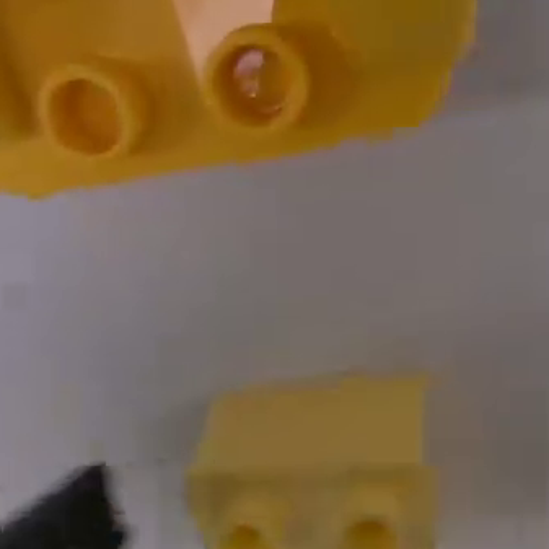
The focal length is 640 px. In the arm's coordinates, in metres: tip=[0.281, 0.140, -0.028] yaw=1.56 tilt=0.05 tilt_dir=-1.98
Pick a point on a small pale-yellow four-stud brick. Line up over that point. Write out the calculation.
Small pale-yellow four-stud brick: at (316, 520)
Spot straight below the gripper: (347, 499)
Error right in the image ≈ -0.004 m
Error up in the image ≈ 0.008 m (measured parallel to the ground, though from here the point appears below the landing spot)
Image right, in the arm's axes = (cos(yaw), sin(yaw)) = (cos(1.56), sin(1.56)) = (0.011, 1.000)
Image up, in the arm's axes = (-sin(yaw), cos(yaw)) = (-1.000, 0.011)
Move = error right × image right + error up × image up = -0.004 × (0.011, 1.000) + 0.008 × (-1.000, 0.011) = (-0.008, -0.004) m
Goal = tip + move = (0.281, 0.140) + (-0.008, -0.004) = (0.273, 0.136) m
Length of the move = √((-0.008)² + (-0.004)²) = 0.009 m
Lined up before moving (within 0.02 m)? 0.009 < 0.02, so yes
